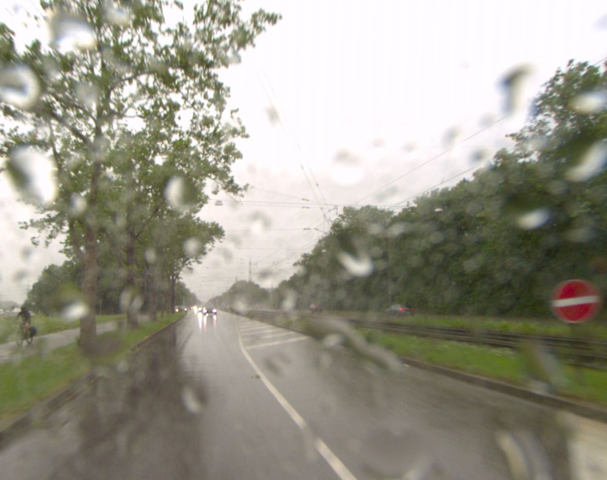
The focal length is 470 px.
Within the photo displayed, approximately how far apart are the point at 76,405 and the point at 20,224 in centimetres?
1924

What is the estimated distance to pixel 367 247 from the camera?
258 ft

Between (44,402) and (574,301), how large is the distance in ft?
25.7

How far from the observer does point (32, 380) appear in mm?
8768

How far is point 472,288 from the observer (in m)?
52.2

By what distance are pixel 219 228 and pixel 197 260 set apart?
5.35 meters

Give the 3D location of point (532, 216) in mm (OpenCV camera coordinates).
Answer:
(15610, -1313, 38524)

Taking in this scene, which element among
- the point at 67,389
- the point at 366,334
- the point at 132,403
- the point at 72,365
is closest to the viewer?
the point at 132,403

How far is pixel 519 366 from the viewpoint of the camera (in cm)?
974

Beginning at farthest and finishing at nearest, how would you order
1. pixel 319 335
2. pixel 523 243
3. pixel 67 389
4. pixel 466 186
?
1. pixel 466 186
2. pixel 523 243
3. pixel 319 335
4. pixel 67 389

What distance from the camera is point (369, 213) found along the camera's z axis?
8199 cm

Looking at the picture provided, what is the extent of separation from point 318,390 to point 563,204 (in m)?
42.6

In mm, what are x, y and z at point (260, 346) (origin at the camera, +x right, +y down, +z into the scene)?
(-1622, 3832, 16690)

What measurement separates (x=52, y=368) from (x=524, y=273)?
41815 mm

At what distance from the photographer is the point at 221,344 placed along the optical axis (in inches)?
699

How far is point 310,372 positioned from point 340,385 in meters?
1.68

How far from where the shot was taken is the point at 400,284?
2648 inches

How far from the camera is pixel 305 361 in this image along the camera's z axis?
12.6m

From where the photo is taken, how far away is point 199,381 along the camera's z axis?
31.0 ft

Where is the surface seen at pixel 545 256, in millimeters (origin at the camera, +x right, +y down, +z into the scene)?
(20036, 1809, 46371)

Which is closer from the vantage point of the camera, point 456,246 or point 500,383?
point 500,383

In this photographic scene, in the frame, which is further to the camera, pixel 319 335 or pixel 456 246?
pixel 456 246

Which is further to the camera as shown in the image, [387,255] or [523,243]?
[387,255]
